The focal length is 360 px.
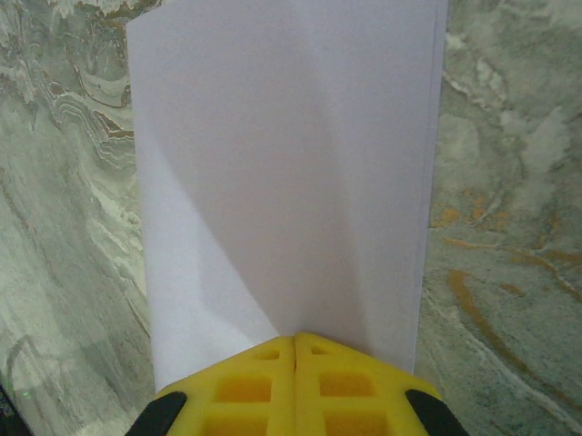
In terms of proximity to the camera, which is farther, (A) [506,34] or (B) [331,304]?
(B) [331,304]

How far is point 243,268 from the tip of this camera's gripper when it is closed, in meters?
0.028

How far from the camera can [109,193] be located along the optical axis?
14.9 cm

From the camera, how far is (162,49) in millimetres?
112

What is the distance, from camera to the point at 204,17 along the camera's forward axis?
0.098 meters

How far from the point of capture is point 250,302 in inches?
4.08

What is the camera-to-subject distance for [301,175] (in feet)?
0.282

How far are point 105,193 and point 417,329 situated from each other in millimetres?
135

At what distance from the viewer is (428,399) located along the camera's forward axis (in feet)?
0.199

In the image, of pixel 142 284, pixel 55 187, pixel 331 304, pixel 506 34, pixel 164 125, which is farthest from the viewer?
pixel 55 187

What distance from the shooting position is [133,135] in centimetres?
13.1

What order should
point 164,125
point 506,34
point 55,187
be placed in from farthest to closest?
point 55,187 > point 164,125 > point 506,34

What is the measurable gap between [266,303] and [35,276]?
206 mm

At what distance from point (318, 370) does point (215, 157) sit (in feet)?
0.211

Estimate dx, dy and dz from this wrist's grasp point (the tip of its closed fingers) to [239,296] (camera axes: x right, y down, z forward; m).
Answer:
(-0.017, -0.012, 0.013)

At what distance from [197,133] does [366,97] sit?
56mm

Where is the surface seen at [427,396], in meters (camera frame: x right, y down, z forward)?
(0.024, 0.031, 0.062)

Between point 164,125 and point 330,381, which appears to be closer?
point 330,381

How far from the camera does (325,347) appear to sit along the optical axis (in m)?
0.082

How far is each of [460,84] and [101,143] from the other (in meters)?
0.139

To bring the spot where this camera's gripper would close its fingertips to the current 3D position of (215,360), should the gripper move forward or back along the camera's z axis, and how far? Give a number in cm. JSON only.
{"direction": "forward", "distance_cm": 2.5}

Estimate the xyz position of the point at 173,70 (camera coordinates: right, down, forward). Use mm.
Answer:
(-37, -46, 110)

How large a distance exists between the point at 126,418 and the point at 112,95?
5.94 inches

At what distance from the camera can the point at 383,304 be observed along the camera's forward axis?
0.255ft

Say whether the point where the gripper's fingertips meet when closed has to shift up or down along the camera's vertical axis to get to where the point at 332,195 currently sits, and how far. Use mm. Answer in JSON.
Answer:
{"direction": "up", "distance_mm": 41}

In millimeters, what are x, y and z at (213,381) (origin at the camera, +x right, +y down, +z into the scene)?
(-15, 31, 68)

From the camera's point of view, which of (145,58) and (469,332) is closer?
(469,332)
